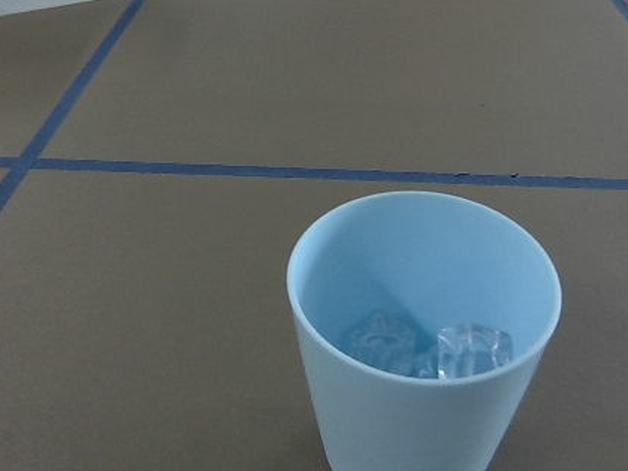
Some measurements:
Query: I'd like the distance from the camera to the spot at pixel column 609, row 127.
Result: around 16.3 in
Query: I'd like the distance from the camera to the spot at pixel column 416, row 410.
Result: around 6.9 in
Query: I'd like the distance from the camera to the spot at pixel column 48, row 184.
Result: around 14.7 in
